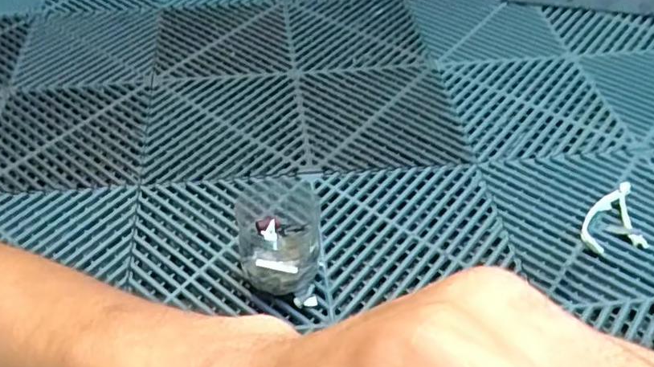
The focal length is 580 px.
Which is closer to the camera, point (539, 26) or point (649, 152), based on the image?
point (649, 152)

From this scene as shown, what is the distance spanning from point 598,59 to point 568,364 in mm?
859

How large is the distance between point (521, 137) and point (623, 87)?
183mm

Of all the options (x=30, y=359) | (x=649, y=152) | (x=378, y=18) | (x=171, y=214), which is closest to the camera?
(x=30, y=359)

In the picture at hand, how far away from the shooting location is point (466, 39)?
2.886 feet

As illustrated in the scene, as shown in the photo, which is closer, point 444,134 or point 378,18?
point 444,134

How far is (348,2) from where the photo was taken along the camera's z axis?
922 millimetres

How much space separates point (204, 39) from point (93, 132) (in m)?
0.255

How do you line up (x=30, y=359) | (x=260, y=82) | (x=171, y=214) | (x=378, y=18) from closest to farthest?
(x=30, y=359), (x=171, y=214), (x=260, y=82), (x=378, y=18)

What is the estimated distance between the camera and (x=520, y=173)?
2.303ft

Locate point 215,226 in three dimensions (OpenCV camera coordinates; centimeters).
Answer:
(-12.2, 4.8, 63.0)

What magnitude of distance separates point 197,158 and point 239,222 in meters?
0.115

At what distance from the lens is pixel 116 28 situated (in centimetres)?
92.7

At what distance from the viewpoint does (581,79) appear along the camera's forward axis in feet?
2.697

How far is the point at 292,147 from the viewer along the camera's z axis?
718 mm

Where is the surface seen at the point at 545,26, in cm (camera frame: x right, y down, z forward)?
(32.2, -23.3, 89.5)

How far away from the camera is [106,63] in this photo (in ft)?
2.827

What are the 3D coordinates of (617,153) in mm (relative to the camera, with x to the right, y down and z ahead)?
(346, -35, 726)

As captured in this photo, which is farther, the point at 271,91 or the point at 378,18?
the point at 378,18

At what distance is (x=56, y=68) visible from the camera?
835mm

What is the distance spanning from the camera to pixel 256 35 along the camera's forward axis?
880mm

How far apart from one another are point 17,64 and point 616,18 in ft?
2.954

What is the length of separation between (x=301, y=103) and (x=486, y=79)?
0.829 feet
